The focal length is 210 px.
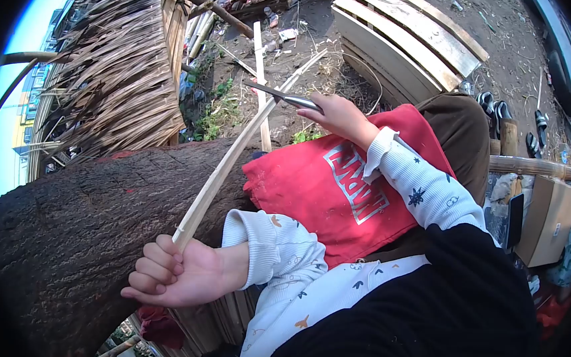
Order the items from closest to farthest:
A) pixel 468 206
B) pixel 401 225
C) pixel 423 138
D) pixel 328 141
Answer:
pixel 468 206
pixel 423 138
pixel 401 225
pixel 328 141

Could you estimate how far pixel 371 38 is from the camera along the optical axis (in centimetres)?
53.6

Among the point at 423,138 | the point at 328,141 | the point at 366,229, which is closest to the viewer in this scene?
the point at 423,138

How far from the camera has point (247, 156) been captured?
59.6 centimetres

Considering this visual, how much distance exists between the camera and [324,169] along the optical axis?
39.1cm

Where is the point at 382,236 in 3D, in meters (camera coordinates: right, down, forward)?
(0.205, 0.124, 0.387)

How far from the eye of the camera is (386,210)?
39.1cm

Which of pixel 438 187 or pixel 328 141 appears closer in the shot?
pixel 438 187

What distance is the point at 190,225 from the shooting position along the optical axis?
203 mm

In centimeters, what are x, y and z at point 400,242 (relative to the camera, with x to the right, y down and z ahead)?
(24.0, 13.7, 36.6)

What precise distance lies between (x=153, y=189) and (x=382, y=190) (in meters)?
0.428

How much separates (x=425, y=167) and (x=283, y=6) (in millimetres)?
1539

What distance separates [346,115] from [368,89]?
725 millimetres

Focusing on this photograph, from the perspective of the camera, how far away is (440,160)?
10.79 inches

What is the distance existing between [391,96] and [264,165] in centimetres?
74.2

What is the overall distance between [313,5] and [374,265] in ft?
4.860

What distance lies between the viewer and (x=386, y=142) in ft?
1.021

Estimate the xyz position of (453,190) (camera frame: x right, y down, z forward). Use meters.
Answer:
(0.269, 0.020, 0.248)

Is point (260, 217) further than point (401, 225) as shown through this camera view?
No

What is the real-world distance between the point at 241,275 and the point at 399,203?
330mm

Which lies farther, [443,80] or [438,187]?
[443,80]

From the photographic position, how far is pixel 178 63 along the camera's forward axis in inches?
28.91

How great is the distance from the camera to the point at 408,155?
11.75 inches
